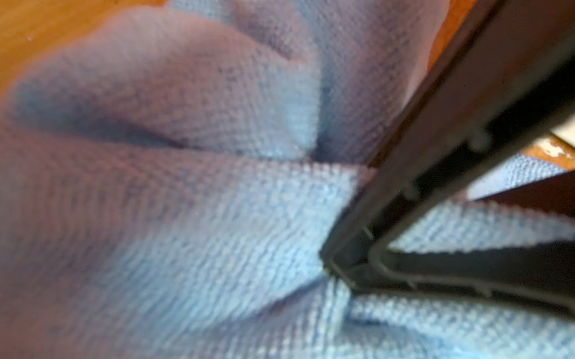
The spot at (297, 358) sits 0.07 metres from the camera.
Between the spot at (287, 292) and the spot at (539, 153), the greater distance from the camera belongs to the spot at (539, 153).
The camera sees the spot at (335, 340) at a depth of 0.07 metres.
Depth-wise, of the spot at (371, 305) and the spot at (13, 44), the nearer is the spot at (371, 305).
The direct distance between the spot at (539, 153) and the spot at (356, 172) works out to 0.11 metres.
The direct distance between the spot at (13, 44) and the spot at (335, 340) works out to 0.16 metres.
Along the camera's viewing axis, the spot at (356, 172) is 0.07 metres out.
